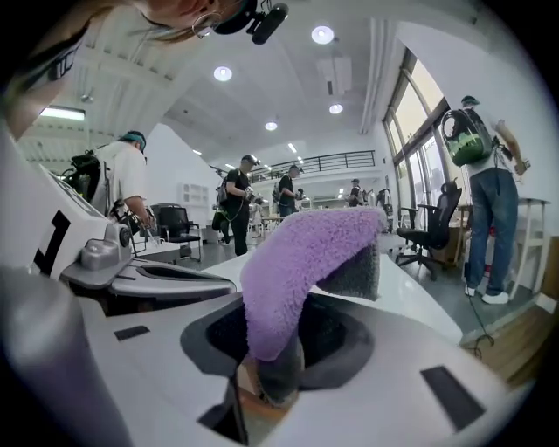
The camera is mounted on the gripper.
[request] Point to a fluffy purple cloth.
[reply] column 300, row 254
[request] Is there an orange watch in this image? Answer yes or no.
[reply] No
